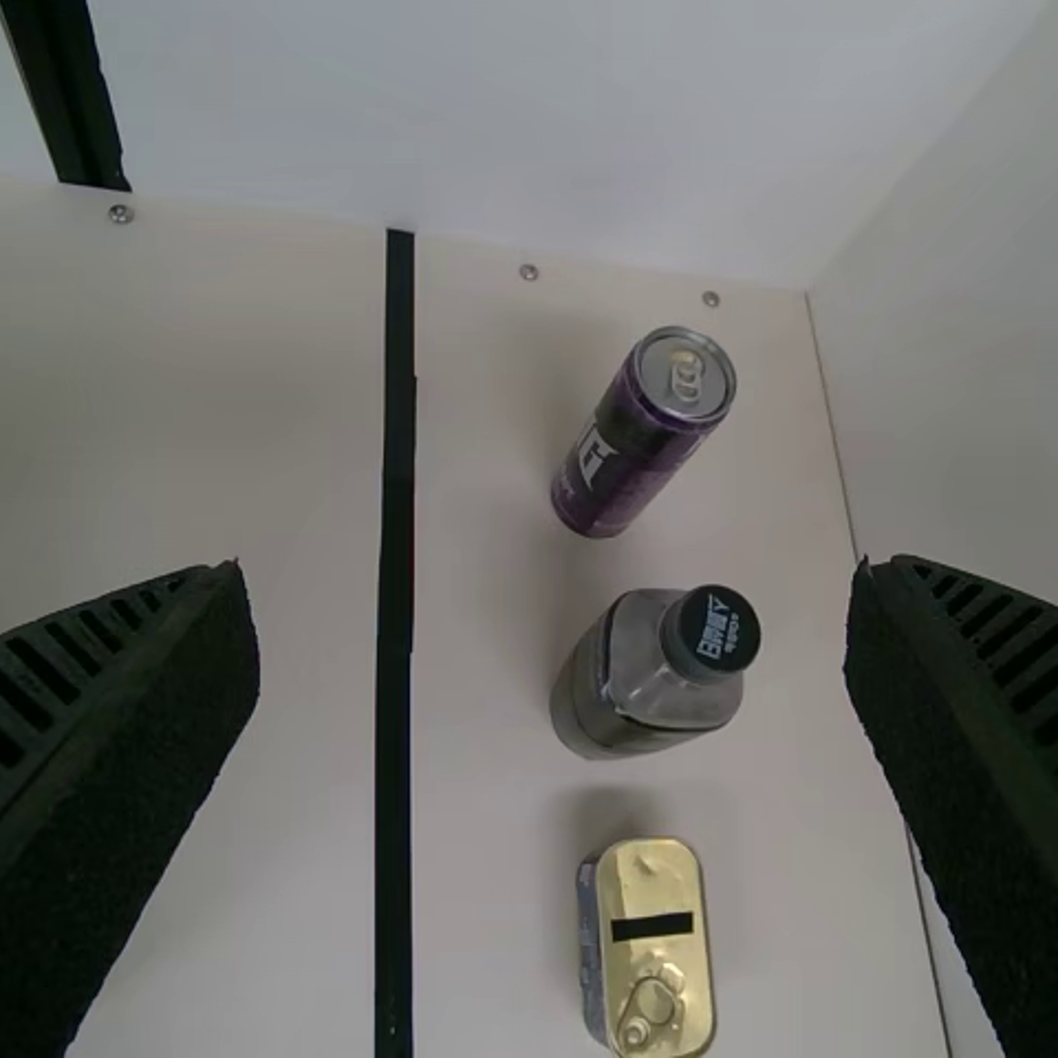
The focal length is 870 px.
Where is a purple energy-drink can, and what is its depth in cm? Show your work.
Position in the image: (668, 395)
Edges: (603, 400), (677, 466)
Size in pixels = √((677 - 603)² + (466 - 400)²) = 99 px
True size ≈ 5.1 cm
Depth = focal length × true size / size in pixels = 870 × 5.1 / 99 = 44.8 cm
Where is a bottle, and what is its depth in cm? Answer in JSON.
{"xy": [649, 682], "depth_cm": 37.9}
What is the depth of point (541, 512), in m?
0.540
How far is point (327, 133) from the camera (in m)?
0.509
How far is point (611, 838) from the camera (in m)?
0.478
